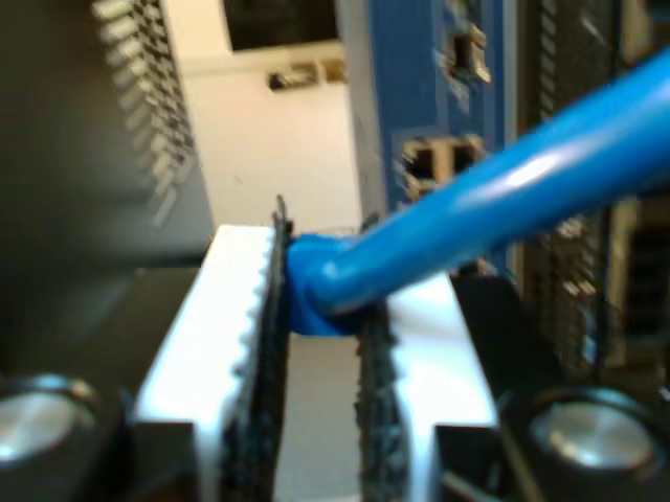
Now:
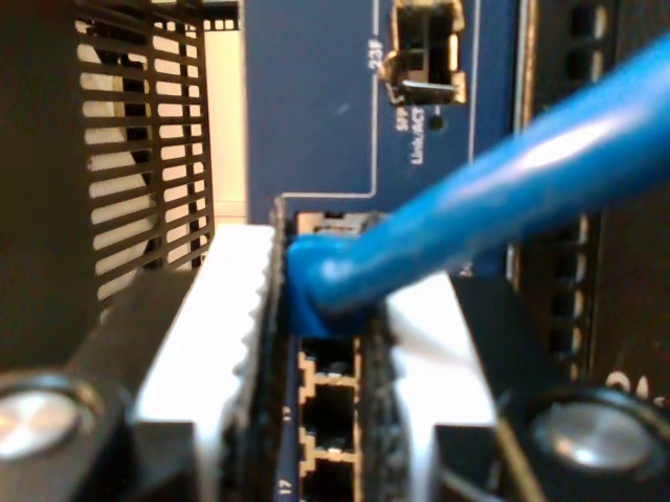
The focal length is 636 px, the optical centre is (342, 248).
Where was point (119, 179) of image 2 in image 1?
[139, 102]
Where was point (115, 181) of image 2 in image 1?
[137, 104]
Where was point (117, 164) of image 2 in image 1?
[135, 90]
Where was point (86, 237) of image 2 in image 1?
[133, 157]
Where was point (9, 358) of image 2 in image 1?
[118, 258]
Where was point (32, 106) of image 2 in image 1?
[86, 60]
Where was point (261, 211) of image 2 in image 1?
[383, 161]
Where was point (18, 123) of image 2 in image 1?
[83, 78]
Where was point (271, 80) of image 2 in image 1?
[388, 94]
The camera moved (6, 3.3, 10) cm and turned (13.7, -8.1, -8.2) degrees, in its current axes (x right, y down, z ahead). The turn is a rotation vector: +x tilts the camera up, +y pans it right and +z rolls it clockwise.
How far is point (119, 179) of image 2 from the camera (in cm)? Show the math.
Same point in image 1: (139, 102)
Lens distortion: small
Corrected for the turn = (139, 102) rotated by (-13.7, 8.1, 8.2) degrees = (250, 239)
Disparity in x = 250 - 119 = 131 px
Pixels from centre = 250 - 342 = -92 px
Depth = (focal length · move right - pixels from centre · move ahead) / disparity = (636 · 6 - (-92) · 10) / 131 = (3816 - (-920)) / 131 = 4736 / 131 = 36.2 cm
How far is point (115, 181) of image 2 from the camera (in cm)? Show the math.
Same point in image 1: (137, 104)
Lens distortion: small
Corrected for the turn = (137, 104) rotated by (-13.7, 8.1, 8.2) degrees = (247, 241)
Disparity in x = 247 - 115 = 132 px
Pixels from centre = 247 - 342 = -95 px
Depth = (focal length · move right - pixels from centre · move ahead) / disparity = (636 · 6 - (-95) · 10) / 132 = (3816 - (-950)) / 132 = 4766 / 132 = 36.1 cm
